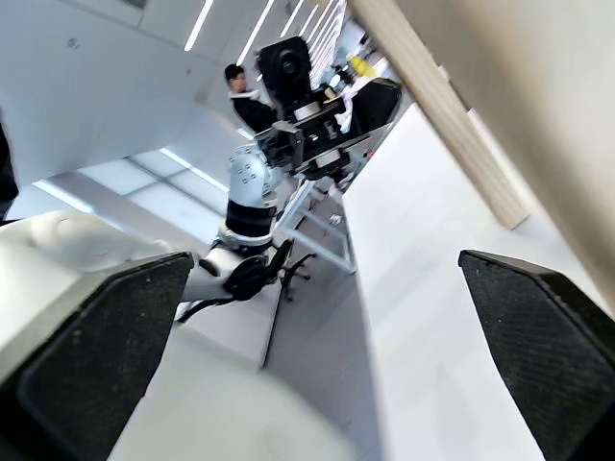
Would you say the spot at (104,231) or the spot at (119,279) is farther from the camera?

spot at (104,231)

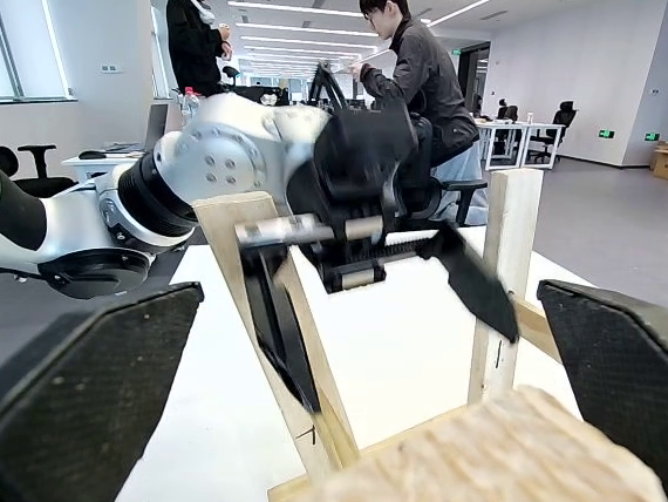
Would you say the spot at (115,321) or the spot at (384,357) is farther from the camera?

spot at (384,357)

